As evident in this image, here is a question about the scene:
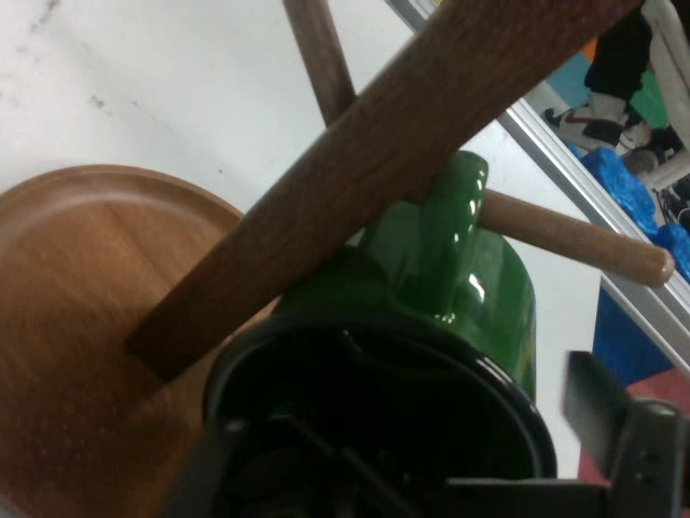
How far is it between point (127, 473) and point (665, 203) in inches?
111.83

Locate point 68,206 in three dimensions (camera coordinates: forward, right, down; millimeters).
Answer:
(241, -101, -19)

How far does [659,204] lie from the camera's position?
2.633m

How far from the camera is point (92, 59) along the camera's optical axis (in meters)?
0.309

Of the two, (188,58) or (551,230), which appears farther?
(188,58)

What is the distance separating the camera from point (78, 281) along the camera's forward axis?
0.230 meters

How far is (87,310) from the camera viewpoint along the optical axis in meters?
0.227

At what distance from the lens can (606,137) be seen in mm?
1722

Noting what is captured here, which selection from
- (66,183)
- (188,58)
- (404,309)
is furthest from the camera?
(188,58)

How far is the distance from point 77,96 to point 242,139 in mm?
85

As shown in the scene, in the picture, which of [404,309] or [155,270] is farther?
[155,270]

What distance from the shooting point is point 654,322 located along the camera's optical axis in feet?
2.691

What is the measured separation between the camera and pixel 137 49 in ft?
1.087

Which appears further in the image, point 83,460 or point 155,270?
point 155,270

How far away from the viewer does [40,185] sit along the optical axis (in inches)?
9.28

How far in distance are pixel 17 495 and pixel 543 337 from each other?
340mm

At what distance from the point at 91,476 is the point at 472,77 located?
16.4 centimetres

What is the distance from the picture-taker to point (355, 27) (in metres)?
0.486

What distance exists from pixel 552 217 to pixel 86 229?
16.9 cm

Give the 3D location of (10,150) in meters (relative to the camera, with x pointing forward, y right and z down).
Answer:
(0.259, -0.132, -0.042)

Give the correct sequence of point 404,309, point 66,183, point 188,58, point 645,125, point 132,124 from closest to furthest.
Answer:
1. point 404,309
2. point 66,183
3. point 132,124
4. point 188,58
5. point 645,125

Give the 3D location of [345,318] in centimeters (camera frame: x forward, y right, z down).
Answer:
(15.0, 0.0, 1.4)

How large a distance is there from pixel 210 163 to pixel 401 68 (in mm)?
206
